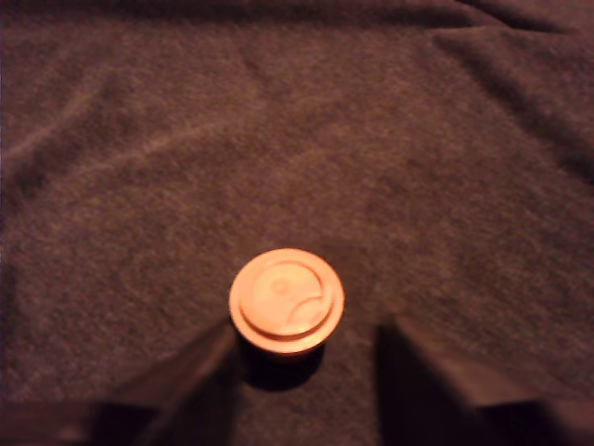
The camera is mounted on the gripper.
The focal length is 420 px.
which is deeper point x=132, y=239 or point x=313, y=406
point x=132, y=239
Say the depth of point x=47, y=39.
0.230 meters
Can you tell how far point x=352, y=396 is from the camera?
0.125 meters
does point x=292, y=233 sit further than 0.4 meters away from the lens
no
Which of point x=206, y=129 or point x=190, y=19 is the shorter distance from the camera?
point x=206, y=129
